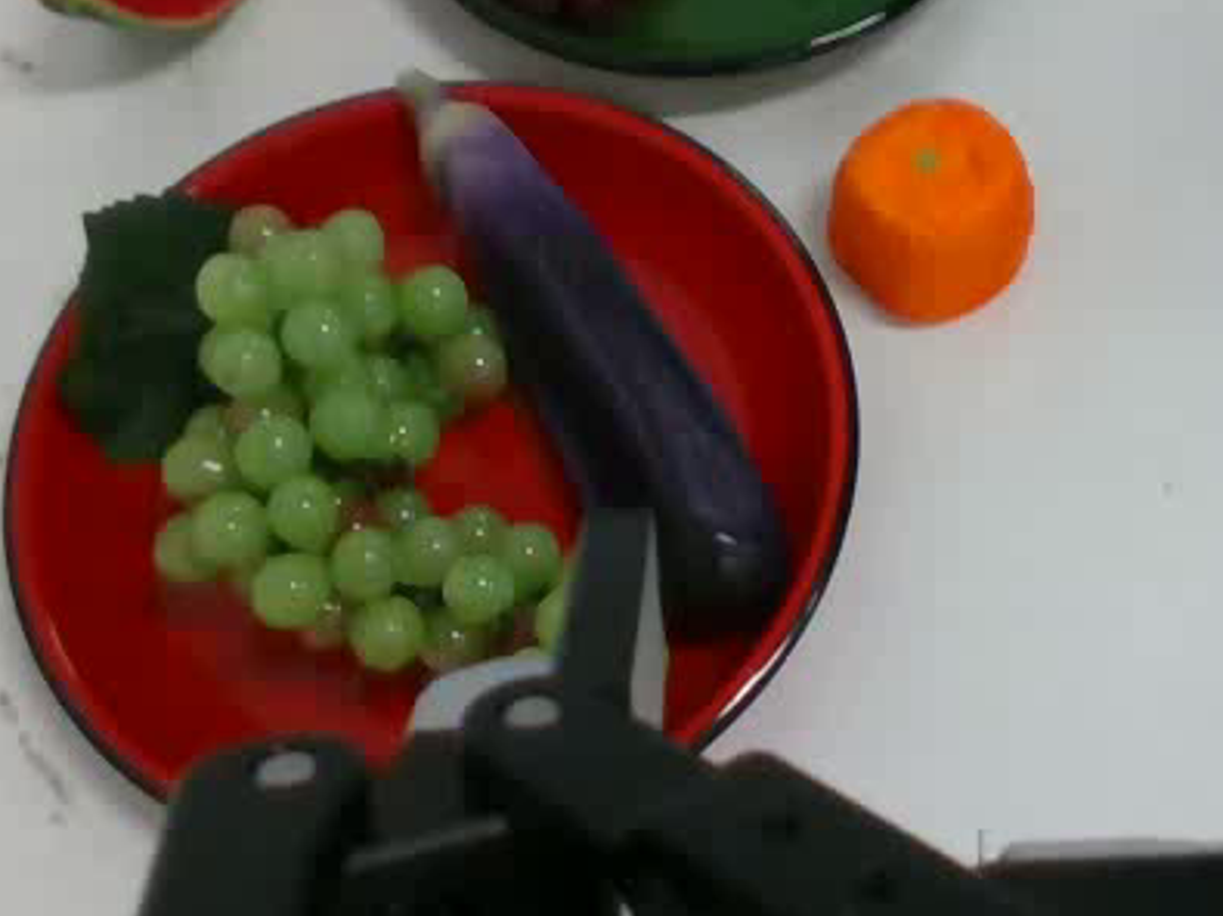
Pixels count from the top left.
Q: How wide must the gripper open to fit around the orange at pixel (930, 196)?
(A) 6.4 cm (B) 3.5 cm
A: A
